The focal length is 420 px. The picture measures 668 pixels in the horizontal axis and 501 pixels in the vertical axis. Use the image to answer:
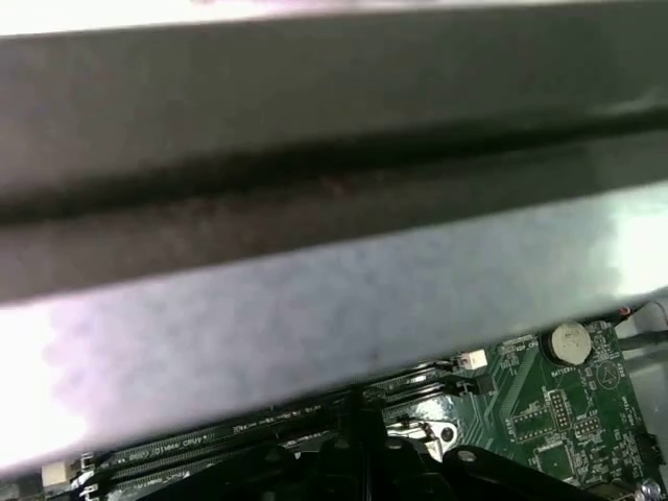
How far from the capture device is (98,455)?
0.141 meters

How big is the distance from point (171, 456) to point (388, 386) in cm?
8.5

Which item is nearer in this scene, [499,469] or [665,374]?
[499,469]

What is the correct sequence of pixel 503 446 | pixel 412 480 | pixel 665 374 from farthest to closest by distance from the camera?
pixel 665 374, pixel 503 446, pixel 412 480

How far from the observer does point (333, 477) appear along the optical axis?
9.2cm

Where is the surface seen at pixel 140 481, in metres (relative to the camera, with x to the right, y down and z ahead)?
(-0.069, 0.081, 0.147)

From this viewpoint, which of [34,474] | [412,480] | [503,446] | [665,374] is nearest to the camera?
[412,480]

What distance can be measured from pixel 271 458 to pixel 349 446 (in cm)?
2.1

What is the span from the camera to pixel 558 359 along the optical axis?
18.3cm

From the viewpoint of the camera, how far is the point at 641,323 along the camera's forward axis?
219 mm

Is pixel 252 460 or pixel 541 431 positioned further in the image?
pixel 541 431

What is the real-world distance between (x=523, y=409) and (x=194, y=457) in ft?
0.452

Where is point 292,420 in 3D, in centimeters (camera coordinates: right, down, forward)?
(-1.5, 6.2, 15.6)

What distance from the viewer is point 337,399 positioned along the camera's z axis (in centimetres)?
16.4

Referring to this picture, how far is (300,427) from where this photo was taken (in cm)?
15.7

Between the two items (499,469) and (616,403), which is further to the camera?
(616,403)

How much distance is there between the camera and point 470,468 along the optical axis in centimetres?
9.7

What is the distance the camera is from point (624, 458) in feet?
0.606

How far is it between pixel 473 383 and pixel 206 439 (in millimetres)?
105

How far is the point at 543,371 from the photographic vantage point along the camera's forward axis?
0.608 ft

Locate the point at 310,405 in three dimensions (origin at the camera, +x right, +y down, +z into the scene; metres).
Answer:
(-0.009, 0.059, 0.162)
